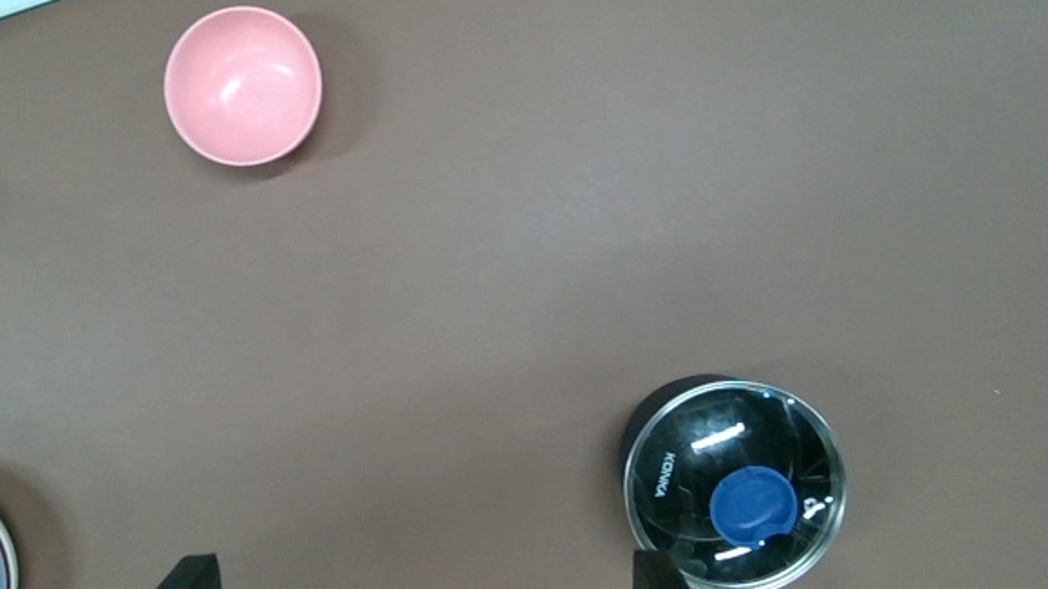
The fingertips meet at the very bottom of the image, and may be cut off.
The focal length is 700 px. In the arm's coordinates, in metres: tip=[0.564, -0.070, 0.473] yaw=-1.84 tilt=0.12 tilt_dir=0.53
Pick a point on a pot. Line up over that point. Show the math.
Pot: at (738, 490)
Where the gripper would land: (504, 360)
Gap right in the picture ≈ 0.173 m
Gap up in the picture ≈ -0.083 m
Picture right, in the arm's axes = (cos(yaw), sin(yaw)) = (cos(-1.84), sin(-1.84)) = (-0.266, -0.964)
Picture up, in the arm's axes = (-sin(yaw), cos(yaw)) = (0.964, -0.266)
Move = gap right · picture right + gap up · picture up = 0.173 · (-0.266, -0.964) + (-0.083) · (0.964, -0.266) = (-0.126, -0.145) m
Goal = tip + move = (0.564, -0.070) + (-0.126, -0.145) = (0.438, -0.215) m
Length of the move = √((-0.126)² + (-0.145)²) = 0.192 m
Lined up to begin with (within 0.02 m)? 0.192 ≥ 0.02, so no
